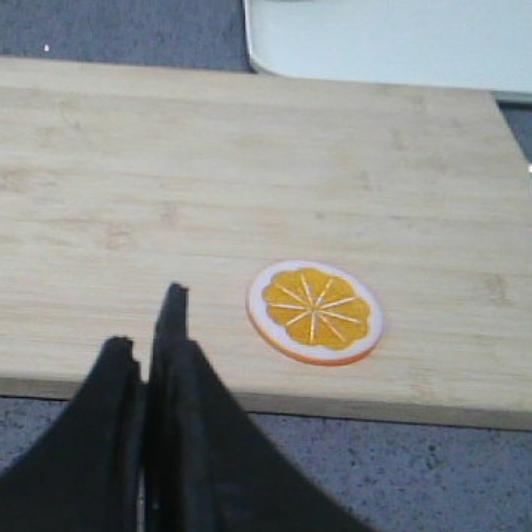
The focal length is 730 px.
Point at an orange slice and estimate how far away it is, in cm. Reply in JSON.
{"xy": [314, 311], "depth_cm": 31.5}
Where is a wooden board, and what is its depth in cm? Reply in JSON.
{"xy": [79, 187], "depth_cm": 37.5}
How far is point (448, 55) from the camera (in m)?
0.531
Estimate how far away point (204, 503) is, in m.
0.074
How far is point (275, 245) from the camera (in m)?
0.350
